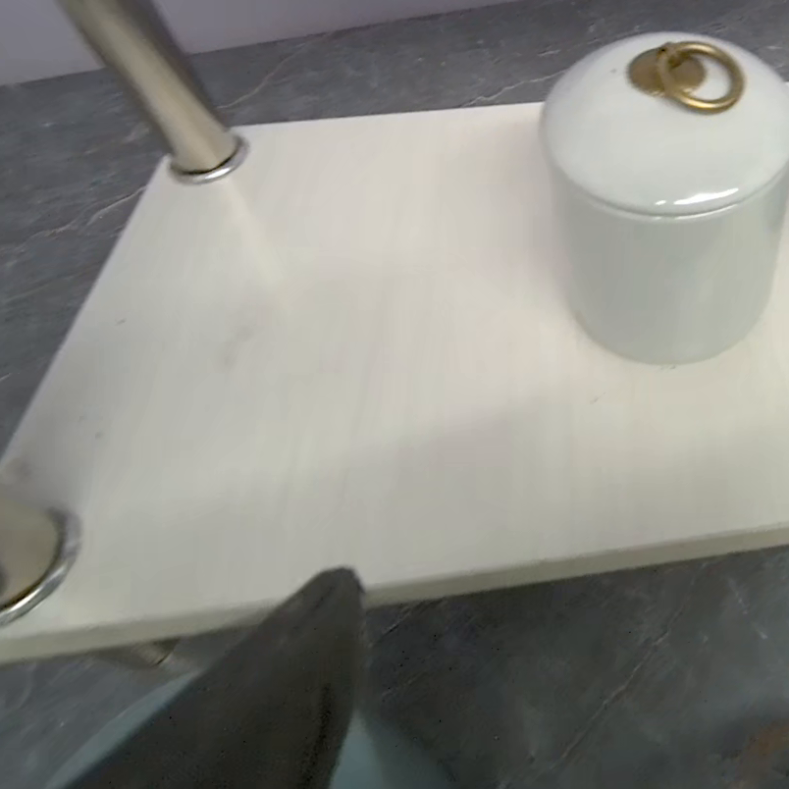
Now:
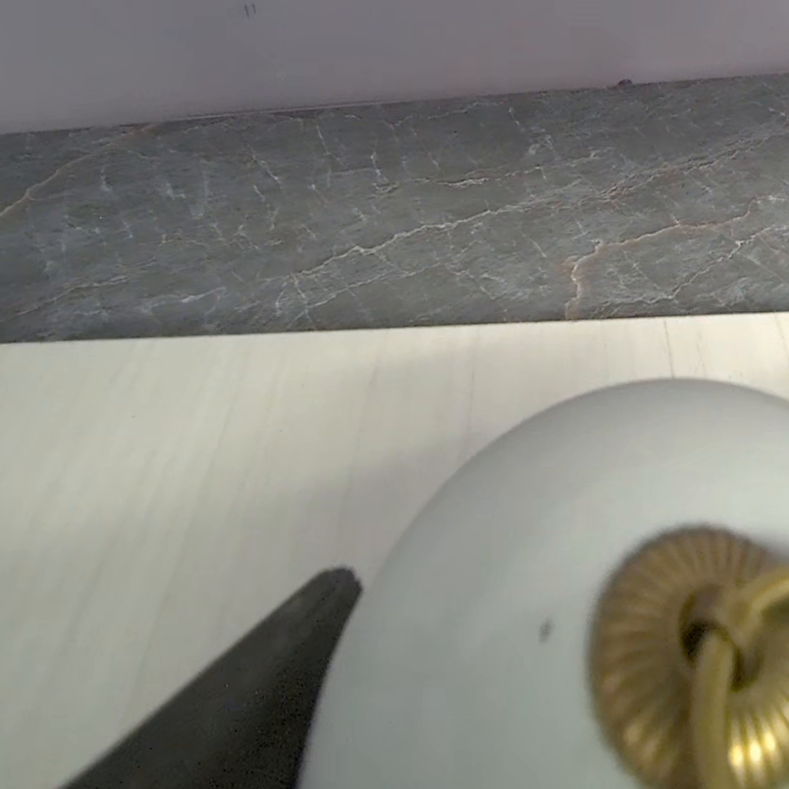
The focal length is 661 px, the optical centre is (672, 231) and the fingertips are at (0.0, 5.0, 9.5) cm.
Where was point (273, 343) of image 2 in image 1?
[459, 112]
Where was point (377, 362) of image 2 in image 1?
[517, 121]
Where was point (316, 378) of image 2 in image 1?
[486, 128]
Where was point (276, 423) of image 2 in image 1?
[469, 149]
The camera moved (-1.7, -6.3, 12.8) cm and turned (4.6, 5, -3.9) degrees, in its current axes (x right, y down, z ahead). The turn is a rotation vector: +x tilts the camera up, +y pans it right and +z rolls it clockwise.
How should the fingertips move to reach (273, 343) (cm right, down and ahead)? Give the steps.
Match in image 1: (459, 112)
Lens distortion: small, but non-square pixels can throw off triangulation
Depth by eye ≈ 17.7 cm
Right of the camera ≈ -10.7 cm
Down from the camera ≈ 2.8 cm
Offset = (right, down, depth) − fingertips = (-10.7, 2.8, 17.7) − (0.0, 5.0, 9.5) = (-10.7, -2.2, 8.2) cm
Would closing now pinch that exact spot? no
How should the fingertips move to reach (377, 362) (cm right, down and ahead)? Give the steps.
Match in image 1: (517, 121)
Lens distortion: small, but non-square pixels can throw off triangulation
Depth by eye ≈ 17.7 cm
Right of the camera ≈ -7.9 cm
Down from the camera ≈ 3.3 cm
Offset = (right, down, depth) − fingertips = (-7.9, 3.3, 17.7) − (0.0, 5.0, 9.5) = (-7.9, -1.7, 8.2) cm
Would closing now pinch that exact spot? no
